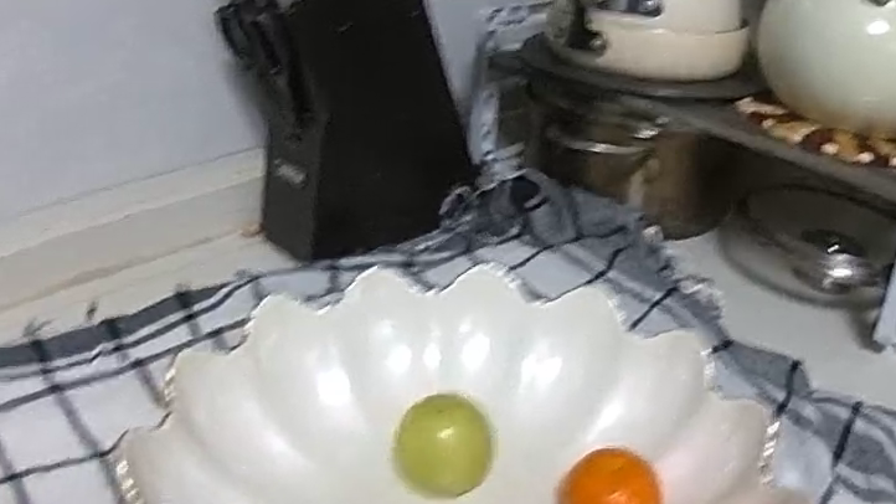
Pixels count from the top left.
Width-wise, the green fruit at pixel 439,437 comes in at 4.7 centimeters.
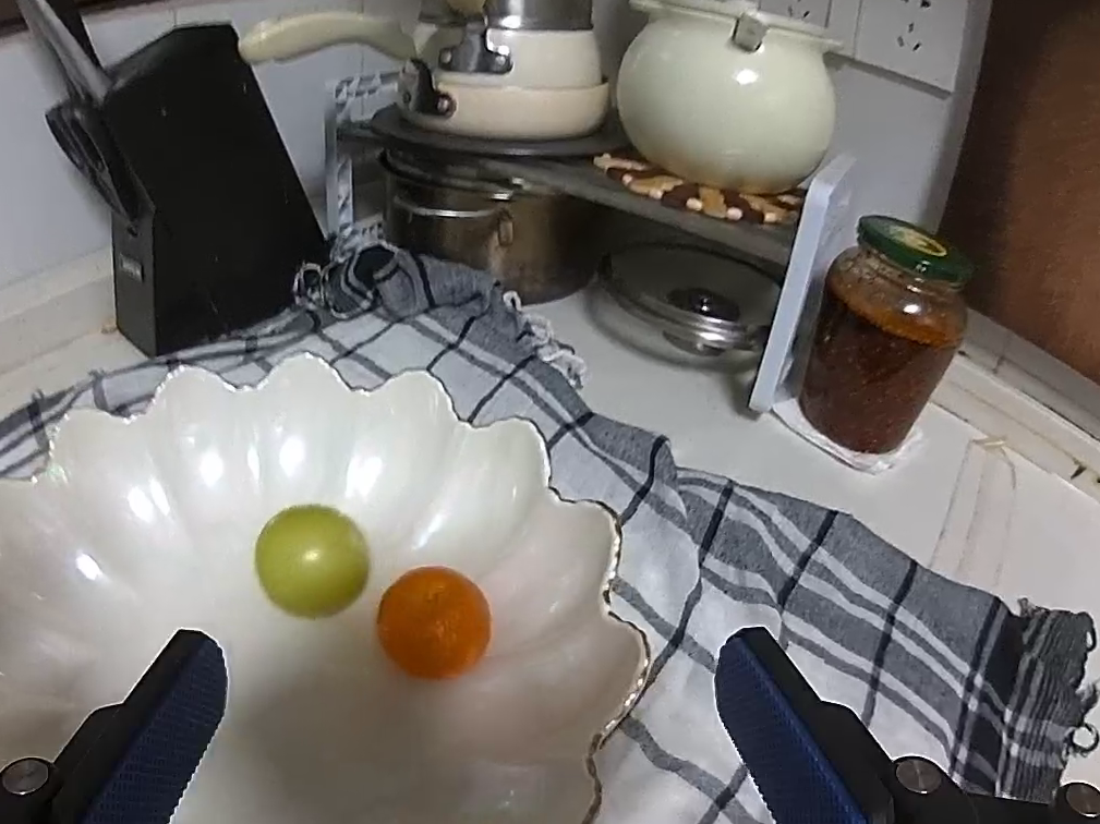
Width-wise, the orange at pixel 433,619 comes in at 4.6 centimeters.
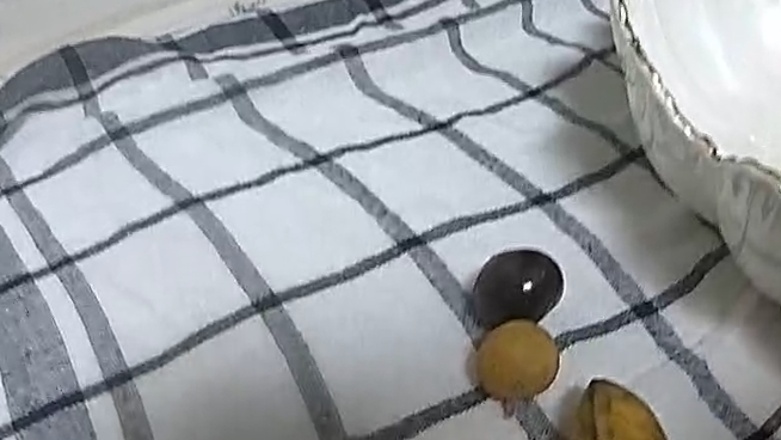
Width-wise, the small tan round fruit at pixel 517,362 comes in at 2.2 centimeters.
